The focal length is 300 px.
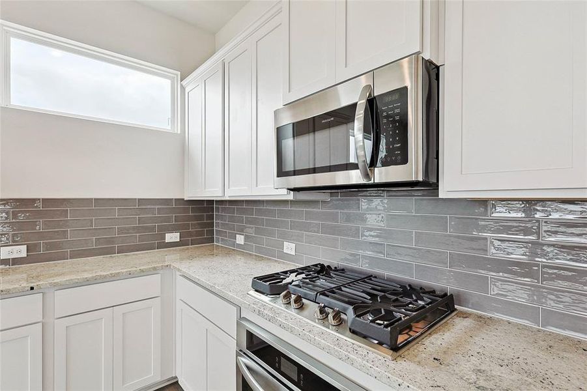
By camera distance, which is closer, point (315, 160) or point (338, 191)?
point (315, 160)

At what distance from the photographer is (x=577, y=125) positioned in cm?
75

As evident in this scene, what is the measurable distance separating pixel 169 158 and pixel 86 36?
1091 millimetres

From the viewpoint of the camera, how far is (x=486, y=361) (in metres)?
0.83

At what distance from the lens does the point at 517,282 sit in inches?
42.4

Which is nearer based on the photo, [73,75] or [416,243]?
[416,243]

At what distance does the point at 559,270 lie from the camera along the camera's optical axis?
99 centimetres

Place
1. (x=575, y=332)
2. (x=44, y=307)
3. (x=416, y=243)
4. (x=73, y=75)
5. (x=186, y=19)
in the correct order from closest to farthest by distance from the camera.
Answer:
(x=575, y=332), (x=416, y=243), (x=44, y=307), (x=73, y=75), (x=186, y=19)

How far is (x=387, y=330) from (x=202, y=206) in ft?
7.79

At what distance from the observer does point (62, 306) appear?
1.71 m

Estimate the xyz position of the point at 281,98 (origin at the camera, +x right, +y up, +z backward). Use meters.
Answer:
(-0.06, 0.54, -1.64)

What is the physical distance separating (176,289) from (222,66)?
165cm

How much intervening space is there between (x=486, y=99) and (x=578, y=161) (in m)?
0.30

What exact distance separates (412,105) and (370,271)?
0.89 m

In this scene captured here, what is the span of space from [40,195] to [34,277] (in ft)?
2.18

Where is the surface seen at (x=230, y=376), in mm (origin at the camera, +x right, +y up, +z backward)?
(-314, -907, -1484)

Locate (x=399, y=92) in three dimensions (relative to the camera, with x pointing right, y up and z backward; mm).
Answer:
(372, 362, -1044)

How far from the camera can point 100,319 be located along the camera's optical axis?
72.0 inches

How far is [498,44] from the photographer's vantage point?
0.89 m

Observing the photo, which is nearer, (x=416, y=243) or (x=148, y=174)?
(x=416, y=243)

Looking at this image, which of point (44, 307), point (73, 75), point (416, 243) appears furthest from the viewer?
point (73, 75)

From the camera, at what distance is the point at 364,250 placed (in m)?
1.59

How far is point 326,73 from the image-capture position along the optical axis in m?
1.34
